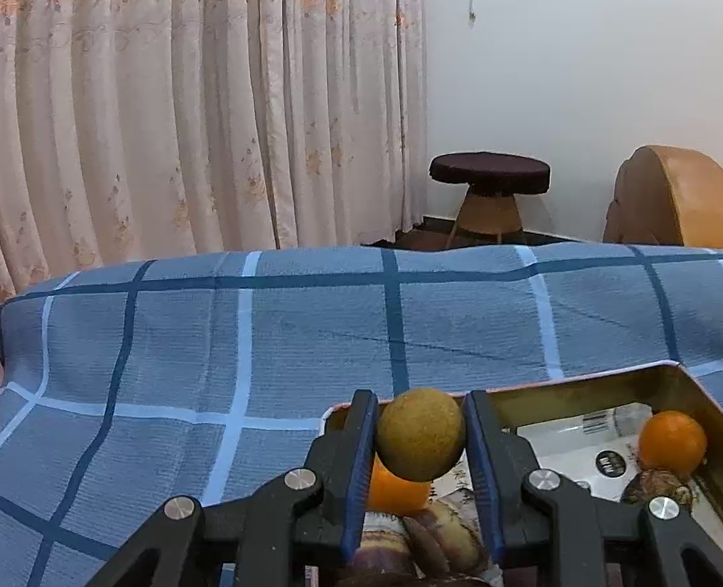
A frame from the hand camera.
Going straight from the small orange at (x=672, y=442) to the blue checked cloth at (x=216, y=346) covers 28.9 cm.
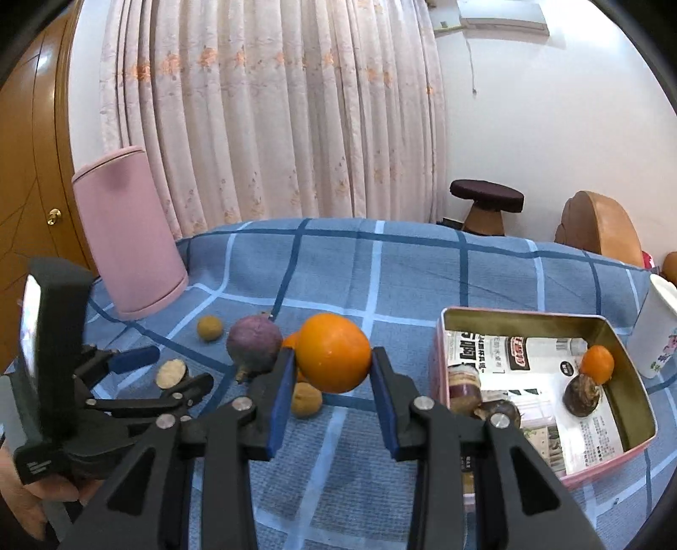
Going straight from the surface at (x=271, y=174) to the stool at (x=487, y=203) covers 153.3 cm.
